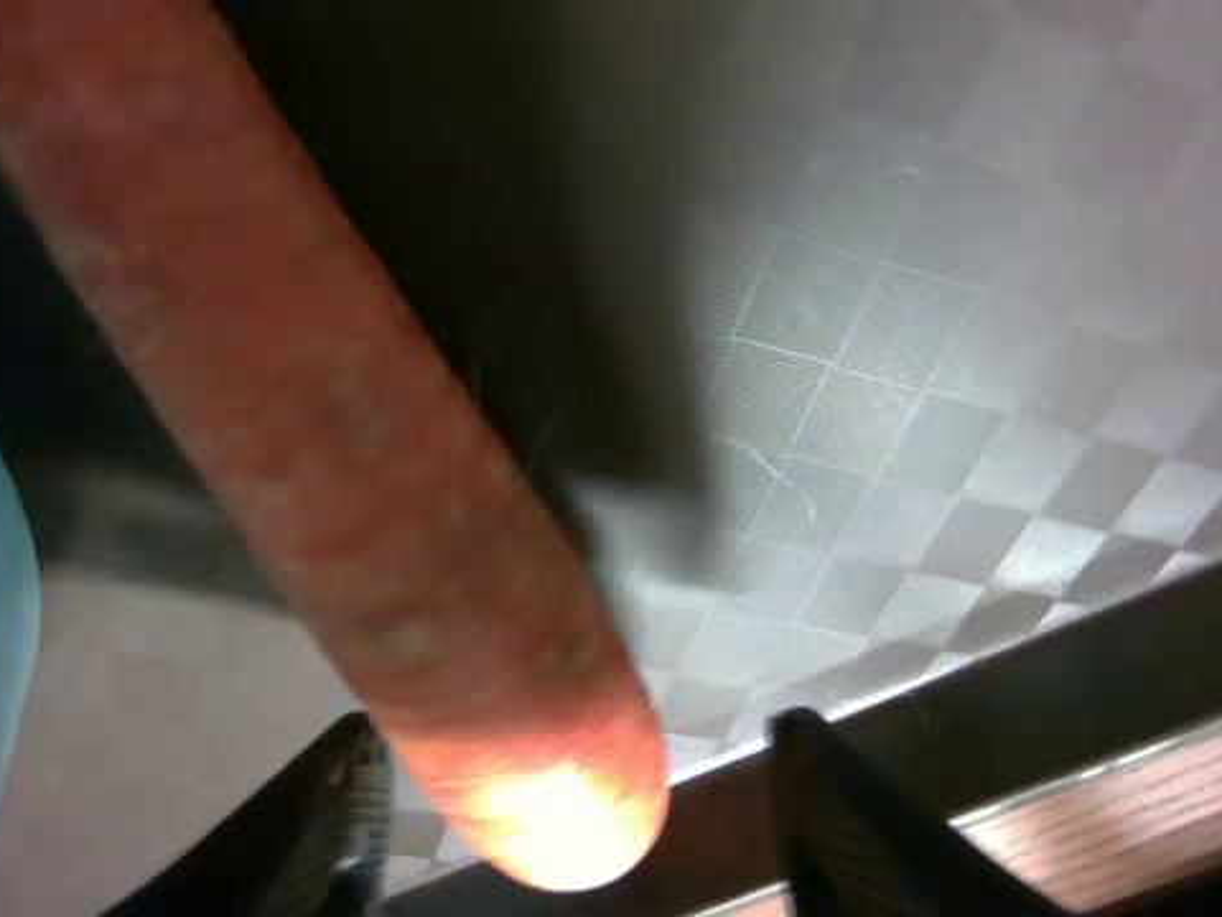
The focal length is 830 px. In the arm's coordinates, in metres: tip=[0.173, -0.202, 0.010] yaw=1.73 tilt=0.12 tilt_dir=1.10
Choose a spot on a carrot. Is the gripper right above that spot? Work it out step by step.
Carrot: pixel (220, 266)
Where the gripper would land: (570, 751)
Error right in the image ≈ -0.026 m
Error up in the image ≈ 0.059 m
Image right, in the arm's axes = (cos(yaw), sin(yaw)) = (cos(1.73), sin(1.73)) = (-0.159, 0.987)
Image up, in the arm's axes = (-sin(yaw), cos(yaw)) = (-0.987, -0.159)
Move = error right · image right + error up · image up = -0.026 · (-0.159, 0.987) + 0.059 · (-0.987, -0.159) = (-0.054, -0.035) m
New position = tip + move = (0.173, -0.202) + (-0.054, -0.035) = (0.119, -0.237) m
Distance to move = √((-0.054)² + (-0.035)²) = 0.064 m
Lined up (within 0.02 m)? 0.064 ≥ 0.02, so no
